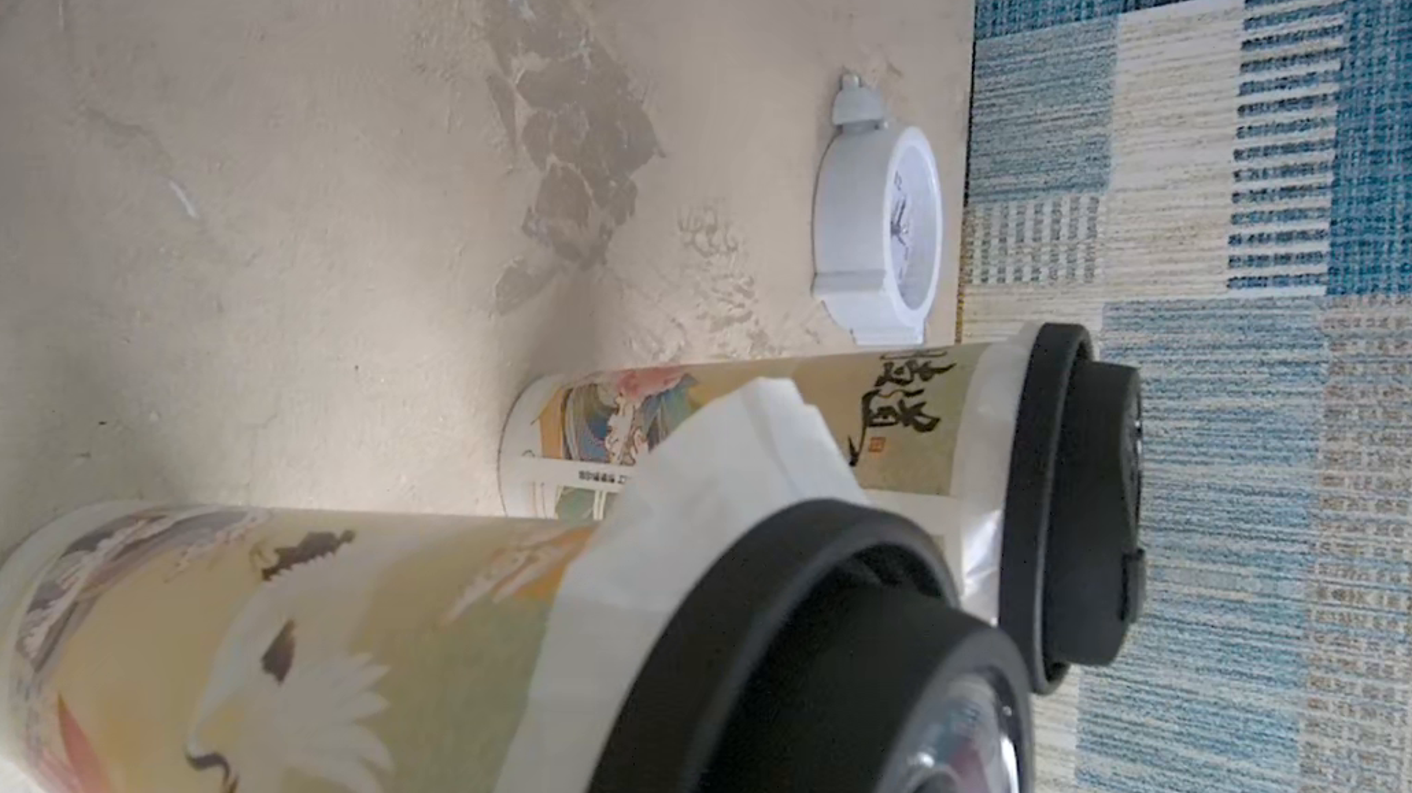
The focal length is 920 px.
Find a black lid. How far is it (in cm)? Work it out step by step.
Location: (1071, 495)
Edges: (1005, 505), (1138, 512)
Size in pixels = √((1138 − 1005)² + (512 − 505)²) = 133 px
Real size ≈ 3.2 cm
Distance from the camera = focal length × real size ÷ size in pixels = 920 × 3.2 ÷ 133 = 22.1 cm
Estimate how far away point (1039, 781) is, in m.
0.767
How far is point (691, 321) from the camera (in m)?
0.386
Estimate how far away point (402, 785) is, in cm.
9.6
